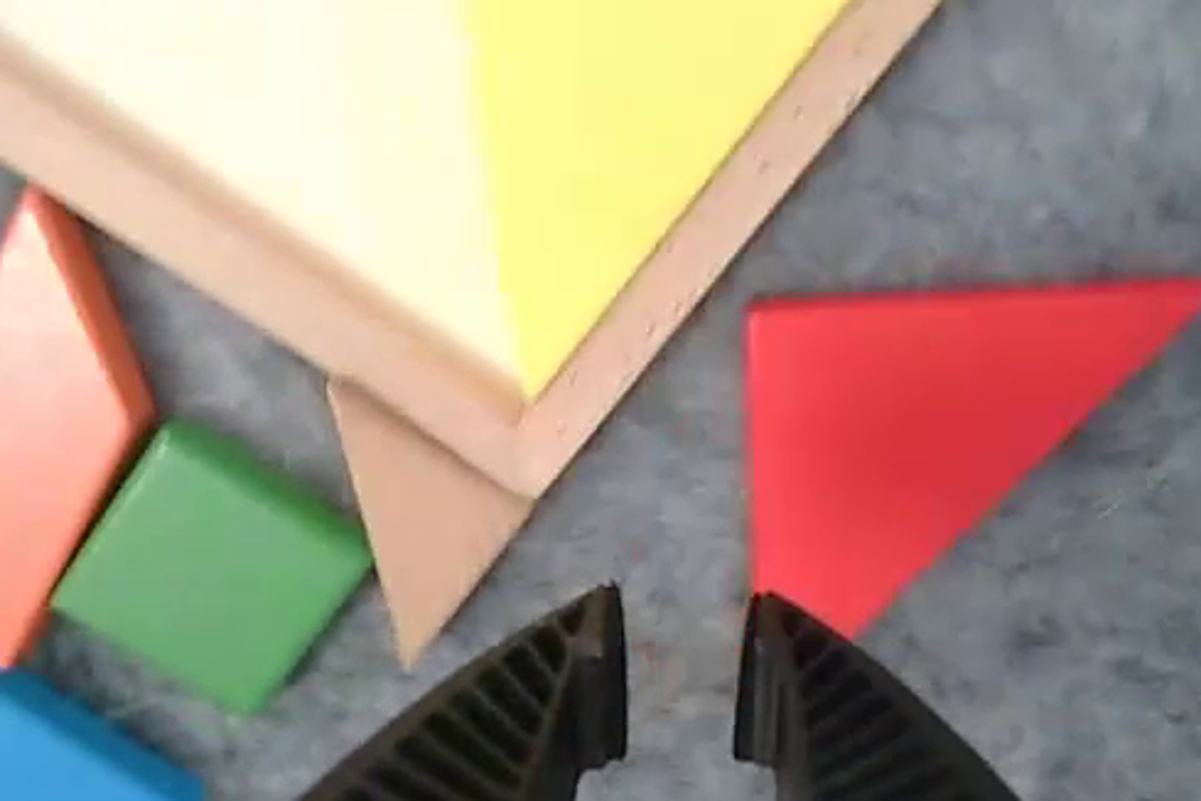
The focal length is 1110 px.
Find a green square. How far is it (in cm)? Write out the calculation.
Position in the image: (212, 563)
Endpoints: (112, 503), (317, 637)
Apparent span = sqrt((317 - 112)**2 + (637 - 503)**2) = 245 px
True span ~ 3.6 cm
Depth = focal length * true span / apparent span = 1110 * 3.6 / 245 = 16.3 cm
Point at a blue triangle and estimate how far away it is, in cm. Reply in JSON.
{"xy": [30, 745], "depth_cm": 17.7}
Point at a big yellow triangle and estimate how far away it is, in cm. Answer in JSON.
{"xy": [625, 33], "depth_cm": 14.7}
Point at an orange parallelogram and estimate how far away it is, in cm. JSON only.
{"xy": [20, 453], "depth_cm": 16.0}
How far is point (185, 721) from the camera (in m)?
0.187
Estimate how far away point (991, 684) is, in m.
0.192
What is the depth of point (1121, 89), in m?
0.156
